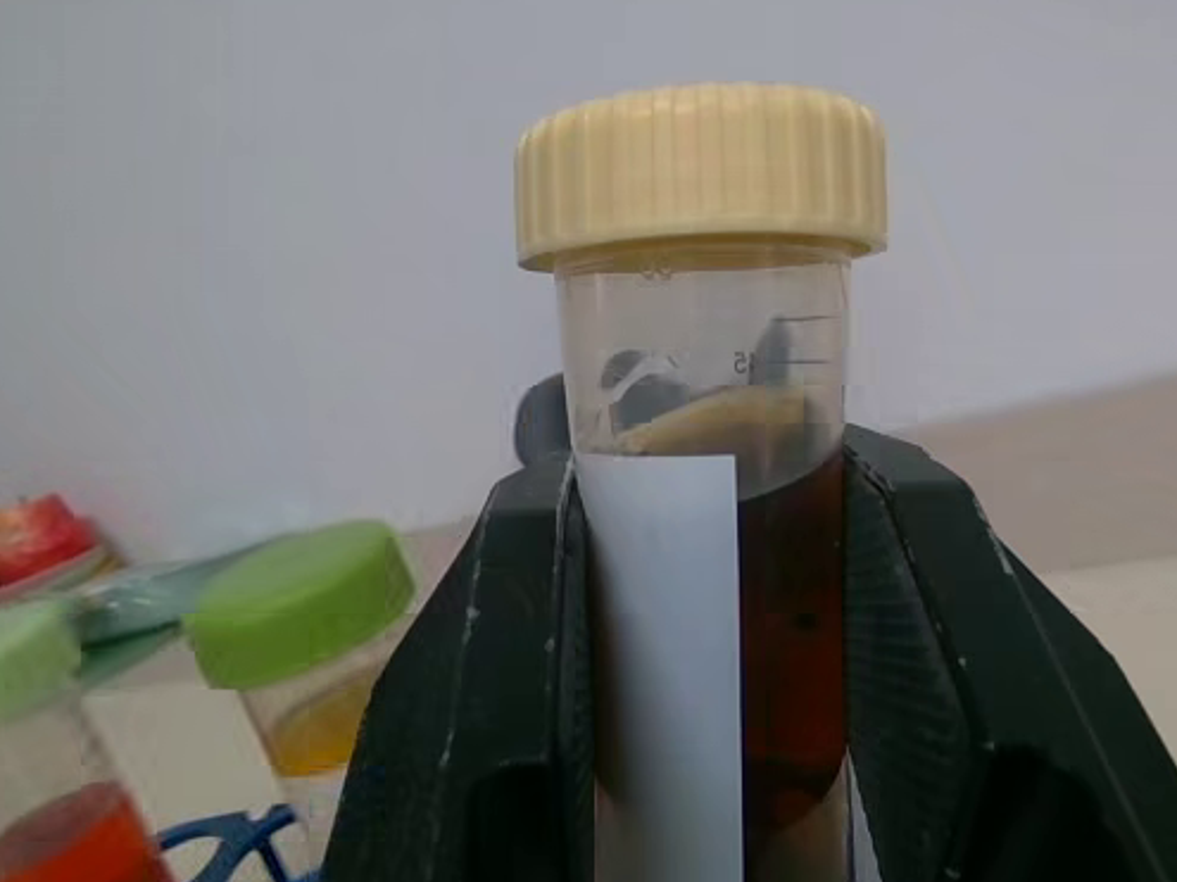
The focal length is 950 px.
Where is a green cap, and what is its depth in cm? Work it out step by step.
Pixel: (305, 600)
Edge pixels: (194, 648), (400, 556)
Size in pixels = sqrt((400 - 194)**2 + (648 - 556)**2) = 226 px
Real size ~ 3.4 cm
Distance from the camera = focal length * real size / size in pixels = 950 * 3.4 / 226 = 14.3 cm
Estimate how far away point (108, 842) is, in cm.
17.0
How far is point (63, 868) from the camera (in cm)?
16.7
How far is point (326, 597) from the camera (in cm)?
14.4
